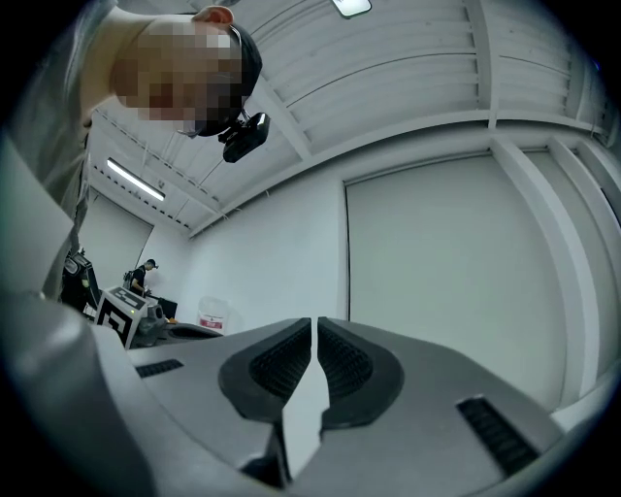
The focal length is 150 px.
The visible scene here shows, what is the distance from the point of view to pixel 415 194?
98.7cm

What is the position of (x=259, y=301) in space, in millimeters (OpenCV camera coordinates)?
(-441, 441, 1149)

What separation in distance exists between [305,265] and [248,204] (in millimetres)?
1556

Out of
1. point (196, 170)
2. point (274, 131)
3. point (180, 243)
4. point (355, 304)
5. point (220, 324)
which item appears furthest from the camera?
point (180, 243)

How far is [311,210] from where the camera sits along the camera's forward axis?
1277mm

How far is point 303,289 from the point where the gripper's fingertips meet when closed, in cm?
91.1

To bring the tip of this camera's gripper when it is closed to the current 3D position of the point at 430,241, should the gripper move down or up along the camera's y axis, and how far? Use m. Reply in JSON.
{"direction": "up", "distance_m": 0.102}

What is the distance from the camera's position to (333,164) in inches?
55.36

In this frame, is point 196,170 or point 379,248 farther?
point 196,170

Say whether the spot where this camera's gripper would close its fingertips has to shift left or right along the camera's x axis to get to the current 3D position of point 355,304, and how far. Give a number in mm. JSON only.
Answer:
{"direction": "right", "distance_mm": 291}

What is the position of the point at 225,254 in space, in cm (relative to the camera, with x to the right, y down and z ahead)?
(-117.0, 8.4, 181.3)

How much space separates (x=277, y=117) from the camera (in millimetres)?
998

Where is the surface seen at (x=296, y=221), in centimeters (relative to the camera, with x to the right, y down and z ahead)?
(-14.6, -24.4, 131.7)

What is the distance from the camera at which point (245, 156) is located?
1.498 metres

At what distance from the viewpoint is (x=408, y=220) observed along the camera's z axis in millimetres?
946

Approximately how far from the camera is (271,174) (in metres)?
1.635

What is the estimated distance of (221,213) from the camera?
7.337 ft

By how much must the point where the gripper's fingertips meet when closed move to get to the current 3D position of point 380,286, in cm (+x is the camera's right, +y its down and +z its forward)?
(44.6, 19.3, 77.3)

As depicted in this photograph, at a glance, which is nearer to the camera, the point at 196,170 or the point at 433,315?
the point at 433,315

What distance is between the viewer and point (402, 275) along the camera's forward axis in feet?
2.747

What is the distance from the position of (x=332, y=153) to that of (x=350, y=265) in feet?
3.446

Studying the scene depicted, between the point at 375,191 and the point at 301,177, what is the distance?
0.865 meters

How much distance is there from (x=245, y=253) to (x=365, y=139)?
164.4 cm

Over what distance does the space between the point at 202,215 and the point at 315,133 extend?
2807mm

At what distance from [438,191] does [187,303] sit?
363.6 cm

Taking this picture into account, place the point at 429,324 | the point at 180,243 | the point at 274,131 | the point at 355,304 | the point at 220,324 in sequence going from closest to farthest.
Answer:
the point at 429,324
the point at 355,304
the point at 220,324
the point at 274,131
the point at 180,243

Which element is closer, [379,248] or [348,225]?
[379,248]
